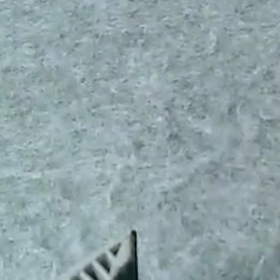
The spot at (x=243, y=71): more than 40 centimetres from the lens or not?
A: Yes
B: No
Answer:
B
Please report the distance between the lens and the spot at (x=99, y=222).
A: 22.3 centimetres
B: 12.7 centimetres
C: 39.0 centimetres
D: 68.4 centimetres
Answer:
A
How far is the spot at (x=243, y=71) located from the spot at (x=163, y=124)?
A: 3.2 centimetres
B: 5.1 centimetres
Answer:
B
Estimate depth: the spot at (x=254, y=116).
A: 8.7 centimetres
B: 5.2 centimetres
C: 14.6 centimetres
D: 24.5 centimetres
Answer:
D
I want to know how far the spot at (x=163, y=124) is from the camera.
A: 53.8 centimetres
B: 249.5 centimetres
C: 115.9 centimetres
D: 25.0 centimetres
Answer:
D
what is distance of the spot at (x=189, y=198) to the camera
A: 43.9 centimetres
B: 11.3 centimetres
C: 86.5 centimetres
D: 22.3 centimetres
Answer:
D
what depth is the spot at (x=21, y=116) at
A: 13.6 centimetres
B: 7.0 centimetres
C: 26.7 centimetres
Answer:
C
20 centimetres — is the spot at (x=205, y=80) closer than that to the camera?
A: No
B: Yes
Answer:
A
